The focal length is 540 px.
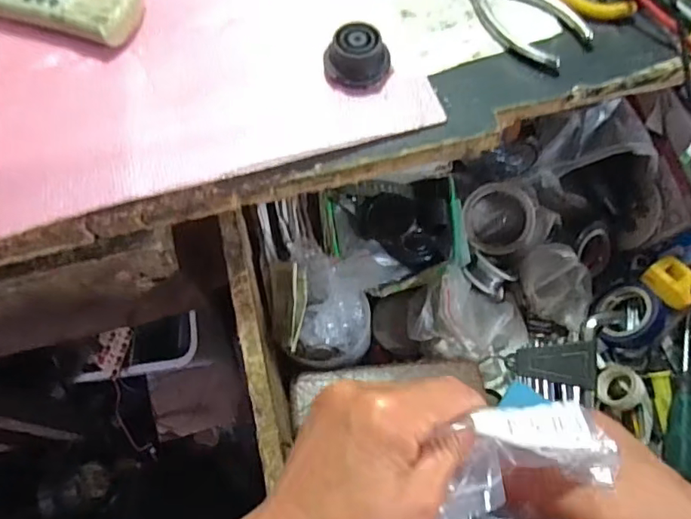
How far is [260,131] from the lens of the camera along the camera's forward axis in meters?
0.32

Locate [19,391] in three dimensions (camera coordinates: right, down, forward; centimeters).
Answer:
(-52.0, 21.1, 86.8)

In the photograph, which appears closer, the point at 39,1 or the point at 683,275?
the point at 39,1

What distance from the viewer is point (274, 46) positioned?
350 millimetres

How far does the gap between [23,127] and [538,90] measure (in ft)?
1.03

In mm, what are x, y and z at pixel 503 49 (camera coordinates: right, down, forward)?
(99, -132, 341)

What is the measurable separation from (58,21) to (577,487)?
411 millimetres

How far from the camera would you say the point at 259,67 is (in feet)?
1.13

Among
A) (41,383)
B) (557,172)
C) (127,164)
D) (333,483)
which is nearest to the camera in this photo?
(333,483)

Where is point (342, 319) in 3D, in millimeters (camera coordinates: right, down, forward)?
(-3, 46, 417)

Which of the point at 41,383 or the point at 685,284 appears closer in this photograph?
the point at 685,284

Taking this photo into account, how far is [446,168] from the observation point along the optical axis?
1.492 ft

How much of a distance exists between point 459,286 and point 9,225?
0.32m

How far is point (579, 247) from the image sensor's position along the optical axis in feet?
1.45

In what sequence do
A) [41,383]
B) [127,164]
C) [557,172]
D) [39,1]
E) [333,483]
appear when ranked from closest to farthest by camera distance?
1. [333,483]
2. [127,164]
3. [39,1]
4. [557,172]
5. [41,383]

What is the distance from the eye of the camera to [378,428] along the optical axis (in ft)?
0.77

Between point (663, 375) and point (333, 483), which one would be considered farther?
point (663, 375)

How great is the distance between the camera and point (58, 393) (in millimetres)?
923

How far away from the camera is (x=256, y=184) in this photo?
317 millimetres

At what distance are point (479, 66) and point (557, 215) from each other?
170mm

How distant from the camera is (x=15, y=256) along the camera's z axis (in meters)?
0.32

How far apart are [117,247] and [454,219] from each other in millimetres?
263

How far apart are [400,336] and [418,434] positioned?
220mm
